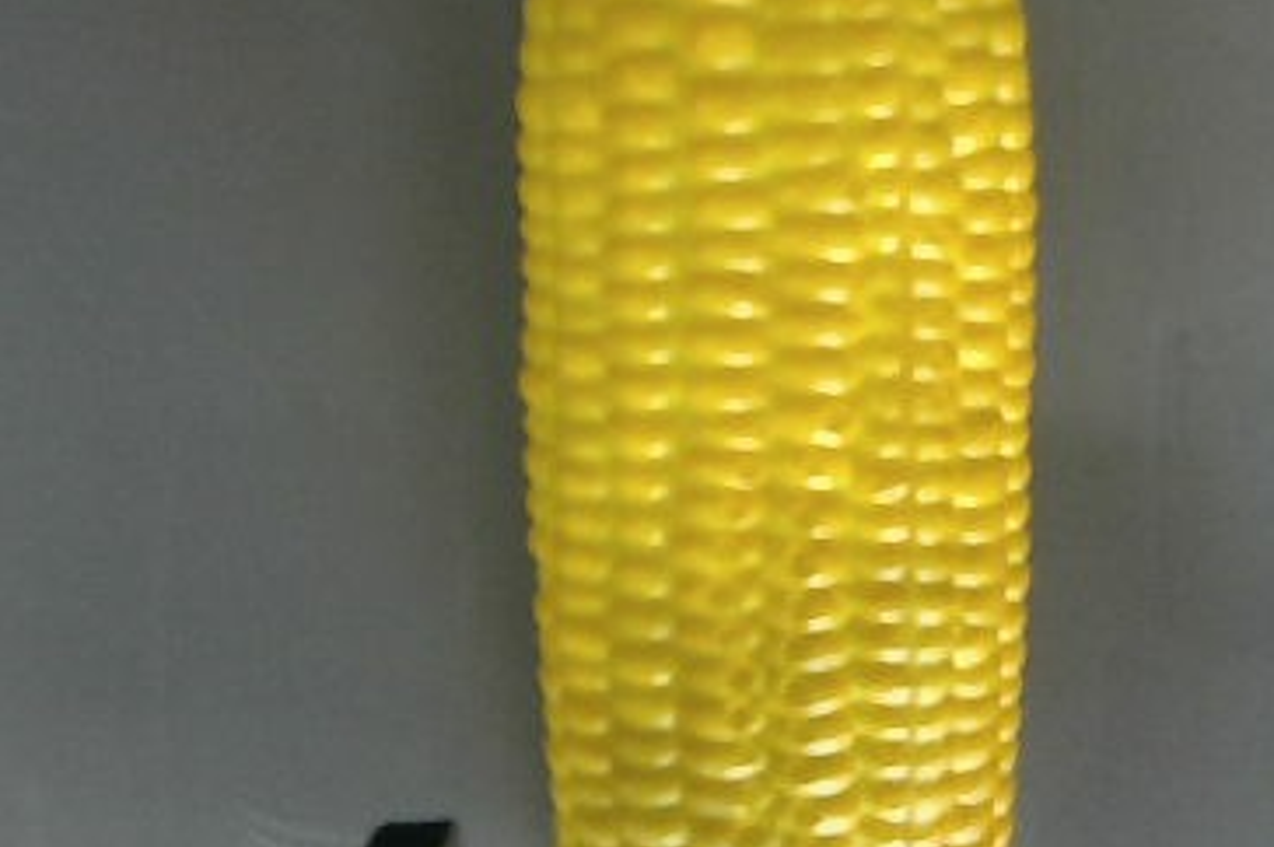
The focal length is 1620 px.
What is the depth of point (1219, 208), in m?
0.190
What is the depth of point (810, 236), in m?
0.144
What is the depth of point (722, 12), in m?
0.143
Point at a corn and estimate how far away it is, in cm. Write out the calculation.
Pixel: (775, 54)
Edges: (531, 464), (1028, 458)
Apparent size = √((1028 - 531)² + (464 - 458)²) = 497 px
Physical size ≈ 4.8 cm
Depth = focal length × physical size / apparent size = 1620 × 4.8 / 497 = 15.6 cm
